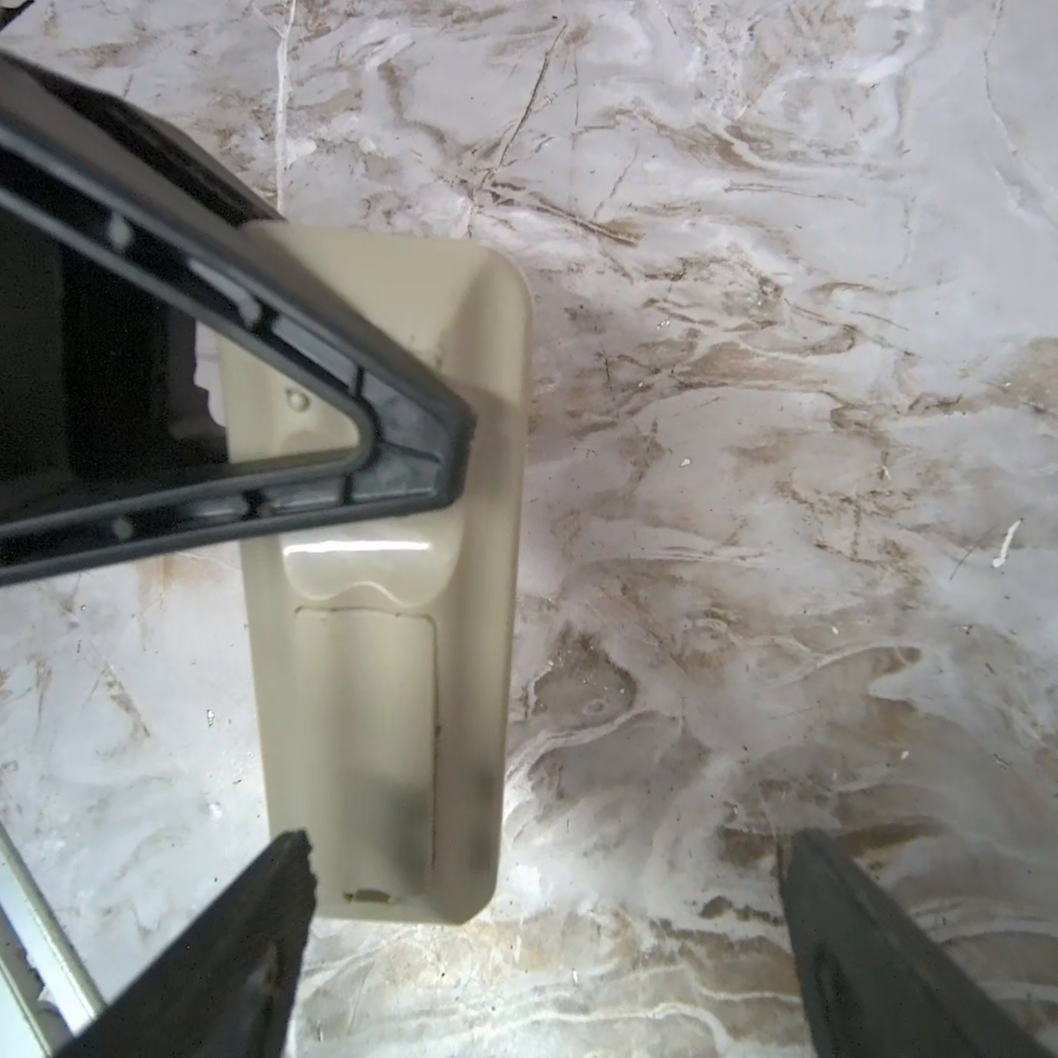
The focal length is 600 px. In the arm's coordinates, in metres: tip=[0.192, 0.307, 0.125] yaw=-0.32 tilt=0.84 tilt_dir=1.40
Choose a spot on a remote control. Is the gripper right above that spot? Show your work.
Remote control: pixel (385, 642)
Spot straight below the gripper: (599, 811)
Error right in the picture ≈ -0.027 m
Error up in the picture ≈ 0.032 m
Picture right, in the arm's axes = (cos(yaw), sin(yaw)) = (cos(-0.32), sin(-0.32)) = (0.949, -0.315)
Picture up, in the arm's axes = (-sin(yaw), cos(yaw)) = (0.315, 0.949)
Move = error right × picture right + error up × picture up = -0.027 × (0.949, -0.315) + 0.032 × (0.315, 0.949) = (-0.016, 0.039) m
New position = tip + move = (0.192, 0.307) + (-0.016, 0.039) = (0.176, 0.346) m
Distance to move = √((-0.016)² + 0.039²) = 0.042 m
Lined up (within 0.02 m)? 0.042 ≥ 0.02, so no
